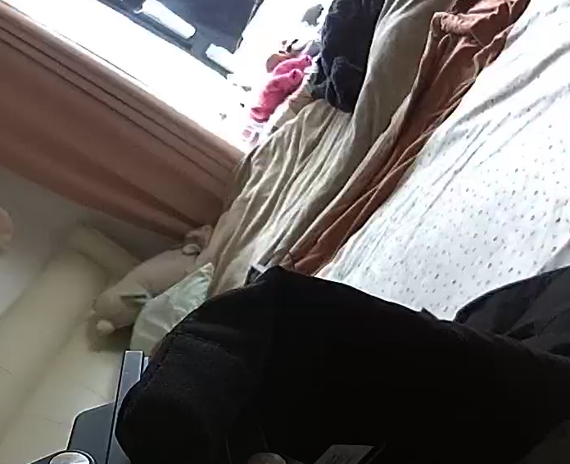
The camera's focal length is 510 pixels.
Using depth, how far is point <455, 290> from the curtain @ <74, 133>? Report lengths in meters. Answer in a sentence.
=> The direct distance between point <455, 290> and the curtain @ <74, 133> works out to 1.73 m.
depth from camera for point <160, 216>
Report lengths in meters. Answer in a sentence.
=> From the look of it, point <160, 216> is 2.05 m from the camera.
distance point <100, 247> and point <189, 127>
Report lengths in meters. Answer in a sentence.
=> The distance from point <100, 247> to point <189, 127> is 0.67 m.
